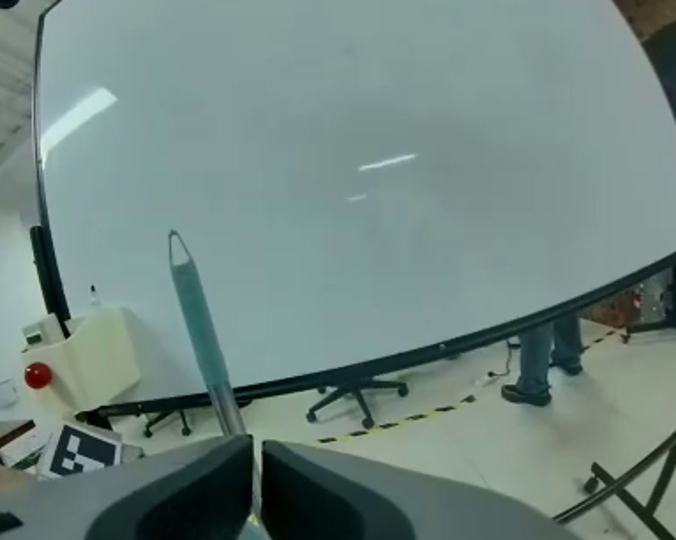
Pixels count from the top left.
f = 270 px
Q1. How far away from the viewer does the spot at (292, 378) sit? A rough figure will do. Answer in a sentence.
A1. The distance from the camera to the spot at (292, 378) is 28 cm.

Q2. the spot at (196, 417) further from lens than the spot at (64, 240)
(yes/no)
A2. yes

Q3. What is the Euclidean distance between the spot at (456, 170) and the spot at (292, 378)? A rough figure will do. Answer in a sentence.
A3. The straight-line distance between the spot at (456, 170) and the spot at (292, 378) is 29 cm.

